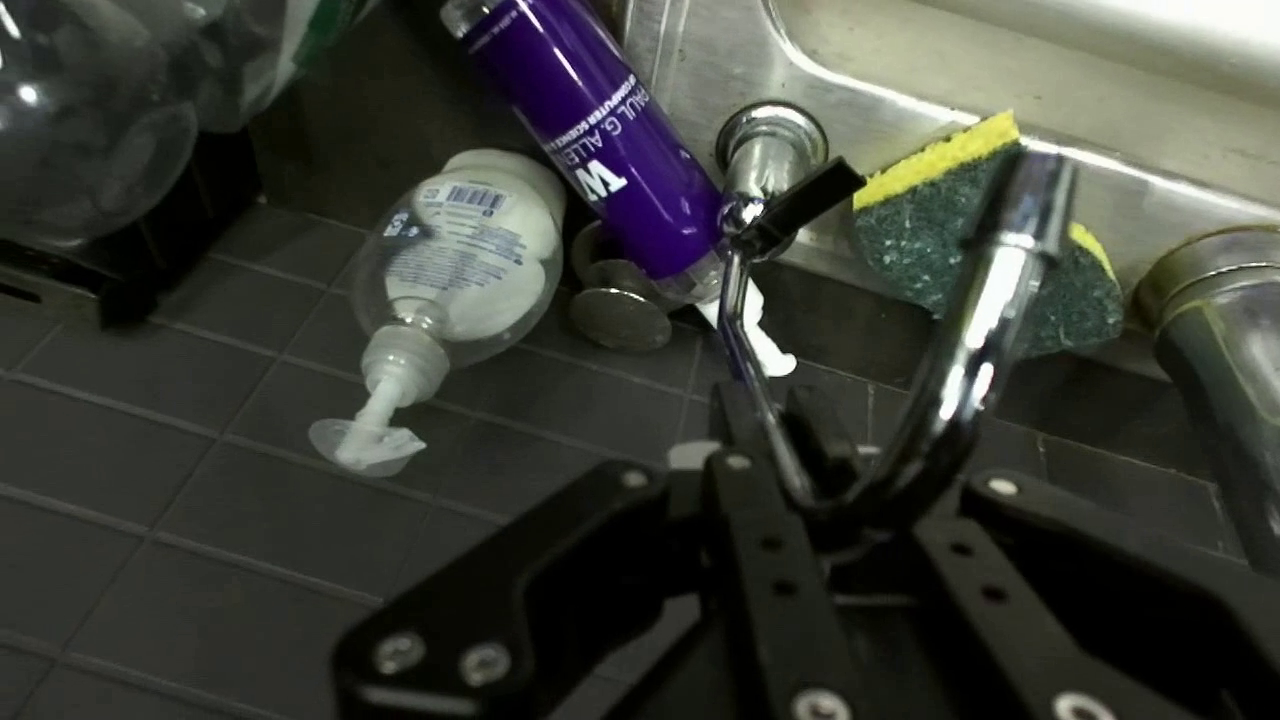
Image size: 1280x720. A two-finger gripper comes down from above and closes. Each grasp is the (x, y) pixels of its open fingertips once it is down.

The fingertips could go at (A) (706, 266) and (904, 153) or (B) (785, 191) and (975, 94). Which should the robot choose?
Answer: A

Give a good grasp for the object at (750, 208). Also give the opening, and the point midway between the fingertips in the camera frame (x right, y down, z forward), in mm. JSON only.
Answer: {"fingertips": [[713, 255], [894, 172]], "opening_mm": 74, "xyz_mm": [56, -52, 265]}

